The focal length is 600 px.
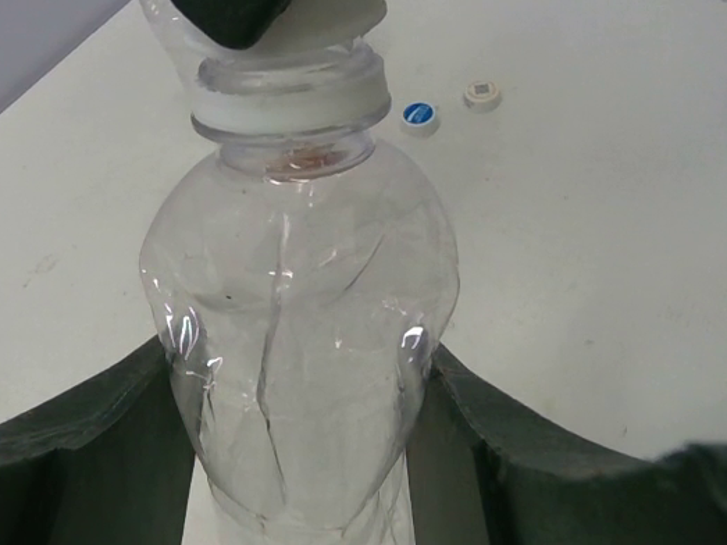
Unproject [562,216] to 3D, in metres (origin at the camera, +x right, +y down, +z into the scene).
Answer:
(0.143, -0.041, 0.445)

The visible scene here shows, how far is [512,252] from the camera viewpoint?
0.433 meters

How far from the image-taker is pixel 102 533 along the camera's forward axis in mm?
78

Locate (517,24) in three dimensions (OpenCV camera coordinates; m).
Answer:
(0.143, -0.232, 0.567)

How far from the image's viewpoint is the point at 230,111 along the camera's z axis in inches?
3.26

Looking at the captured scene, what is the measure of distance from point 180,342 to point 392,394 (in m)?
0.046

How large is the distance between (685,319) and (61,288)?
1.482 feet

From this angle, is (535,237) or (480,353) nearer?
(480,353)

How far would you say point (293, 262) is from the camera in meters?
0.092

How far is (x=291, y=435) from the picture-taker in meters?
0.098

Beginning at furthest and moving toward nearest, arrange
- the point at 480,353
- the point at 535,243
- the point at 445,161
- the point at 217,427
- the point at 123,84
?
the point at 123,84, the point at 445,161, the point at 535,243, the point at 480,353, the point at 217,427

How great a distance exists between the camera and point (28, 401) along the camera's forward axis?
1.364 feet

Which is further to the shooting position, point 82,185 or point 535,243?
point 82,185

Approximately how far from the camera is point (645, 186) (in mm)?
448

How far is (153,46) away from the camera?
629 millimetres

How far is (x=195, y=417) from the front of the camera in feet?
0.346

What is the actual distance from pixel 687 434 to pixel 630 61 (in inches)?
12.60

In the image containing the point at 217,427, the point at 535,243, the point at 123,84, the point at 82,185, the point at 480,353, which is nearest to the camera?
the point at 217,427

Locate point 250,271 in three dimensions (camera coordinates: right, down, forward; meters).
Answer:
(-0.018, 0.000, 0.093)

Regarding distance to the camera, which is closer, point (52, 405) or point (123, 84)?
point (52, 405)

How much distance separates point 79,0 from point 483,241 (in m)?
0.532

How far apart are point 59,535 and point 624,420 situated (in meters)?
0.355

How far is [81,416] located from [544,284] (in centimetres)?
37.0
